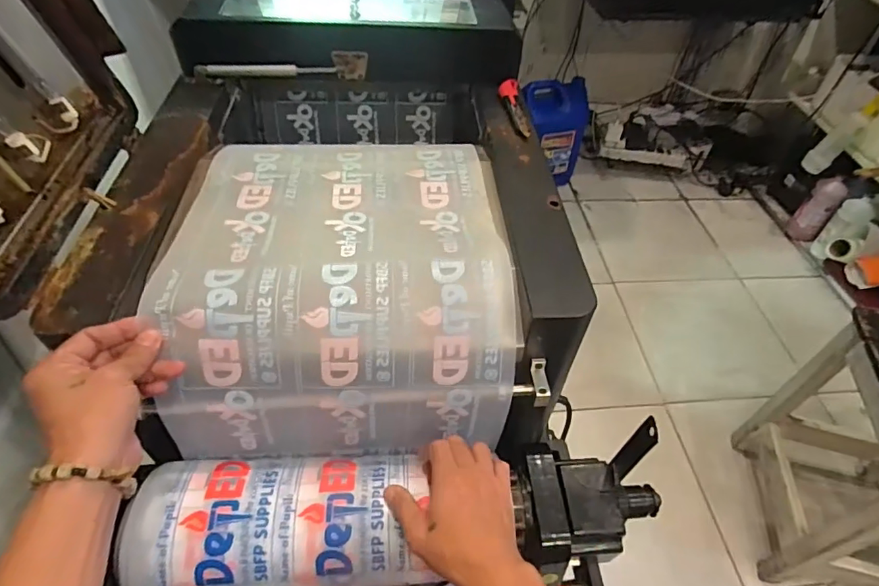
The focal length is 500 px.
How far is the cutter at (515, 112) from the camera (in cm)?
69.7
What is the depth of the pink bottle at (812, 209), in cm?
155.6
